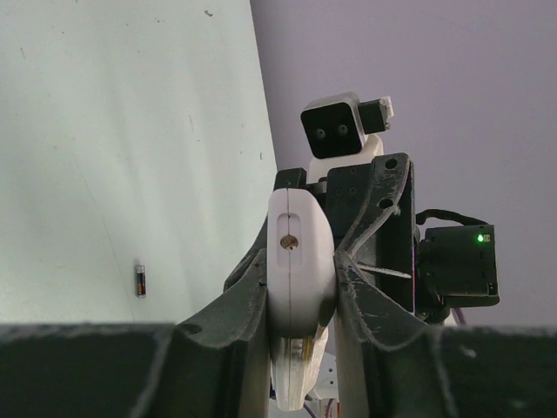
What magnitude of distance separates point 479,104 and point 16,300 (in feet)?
2.445

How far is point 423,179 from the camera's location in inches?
29.38

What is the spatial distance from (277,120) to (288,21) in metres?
0.210

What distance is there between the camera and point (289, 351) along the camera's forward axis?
11.1cm

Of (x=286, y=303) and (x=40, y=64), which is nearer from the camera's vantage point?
(x=286, y=303)

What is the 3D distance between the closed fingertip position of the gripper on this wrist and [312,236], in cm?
3.8

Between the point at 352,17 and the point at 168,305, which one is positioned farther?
the point at 352,17

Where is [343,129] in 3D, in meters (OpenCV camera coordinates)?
(0.048, -0.059, 0.272)

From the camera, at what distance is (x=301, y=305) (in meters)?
0.103

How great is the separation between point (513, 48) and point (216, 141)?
54.6 cm

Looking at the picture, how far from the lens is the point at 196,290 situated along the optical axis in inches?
23.60

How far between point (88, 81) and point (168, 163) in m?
0.147

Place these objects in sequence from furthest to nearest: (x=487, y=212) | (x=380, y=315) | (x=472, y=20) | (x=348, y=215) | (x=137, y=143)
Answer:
(x=487, y=212) > (x=472, y=20) > (x=137, y=143) > (x=348, y=215) > (x=380, y=315)

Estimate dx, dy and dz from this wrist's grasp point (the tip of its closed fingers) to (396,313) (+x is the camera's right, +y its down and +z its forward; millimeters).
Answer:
(14, 4, -67)

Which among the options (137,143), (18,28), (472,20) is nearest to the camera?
(18,28)

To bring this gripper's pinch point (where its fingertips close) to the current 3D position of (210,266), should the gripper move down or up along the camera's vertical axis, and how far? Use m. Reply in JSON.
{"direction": "down", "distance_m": 0.075}

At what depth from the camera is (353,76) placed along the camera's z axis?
76.2 cm

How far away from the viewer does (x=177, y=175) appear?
0.577 m

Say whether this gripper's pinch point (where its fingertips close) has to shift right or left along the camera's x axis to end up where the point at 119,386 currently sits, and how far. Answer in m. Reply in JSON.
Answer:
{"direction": "left", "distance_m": 0.025}

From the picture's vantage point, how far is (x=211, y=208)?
0.638 metres

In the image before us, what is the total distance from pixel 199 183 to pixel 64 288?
255 millimetres

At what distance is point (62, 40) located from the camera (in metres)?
0.437

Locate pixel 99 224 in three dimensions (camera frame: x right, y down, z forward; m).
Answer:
(-0.212, 0.018, 0.465)

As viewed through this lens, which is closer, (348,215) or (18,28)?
(348,215)

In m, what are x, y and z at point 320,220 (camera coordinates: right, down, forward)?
(0.014, 0.004, 0.119)

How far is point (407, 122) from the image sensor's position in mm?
734

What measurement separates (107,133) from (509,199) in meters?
0.687
